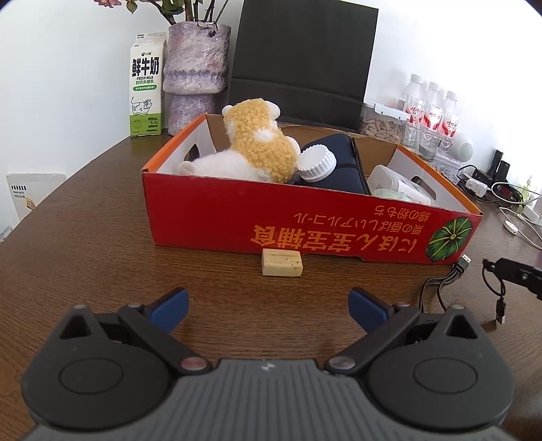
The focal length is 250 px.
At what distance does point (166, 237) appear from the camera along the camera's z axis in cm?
20.3

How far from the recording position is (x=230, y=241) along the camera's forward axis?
0.675 feet

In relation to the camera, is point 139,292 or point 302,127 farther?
point 302,127

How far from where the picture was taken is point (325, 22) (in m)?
0.344

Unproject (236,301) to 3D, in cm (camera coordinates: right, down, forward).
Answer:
(-2.3, 5.3, 17.5)

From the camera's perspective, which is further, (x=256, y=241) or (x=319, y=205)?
(x=256, y=241)

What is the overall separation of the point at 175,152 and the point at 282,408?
23.7 cm

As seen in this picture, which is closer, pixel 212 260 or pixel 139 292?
pixel 139 292

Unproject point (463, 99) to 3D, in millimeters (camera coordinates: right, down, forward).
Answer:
(542, -356, 481)

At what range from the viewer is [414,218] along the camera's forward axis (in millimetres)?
194

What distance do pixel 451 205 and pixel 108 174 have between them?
466 mm

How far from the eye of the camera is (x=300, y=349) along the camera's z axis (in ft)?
0.487

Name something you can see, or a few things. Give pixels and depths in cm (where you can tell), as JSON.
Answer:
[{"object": "small tan block", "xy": [282, 262], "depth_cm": 19.8}, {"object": "table", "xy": [85, 237], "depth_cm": 20.3}, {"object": "black USB cable", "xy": [451, 276]}, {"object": "red box", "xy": [305, 217], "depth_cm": 19.2}]

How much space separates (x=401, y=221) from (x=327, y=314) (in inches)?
3.99

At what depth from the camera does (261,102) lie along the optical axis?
0.242 metres

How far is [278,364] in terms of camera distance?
5.9cm

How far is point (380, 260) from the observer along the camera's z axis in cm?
22.4

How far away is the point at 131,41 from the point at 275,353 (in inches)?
27.20
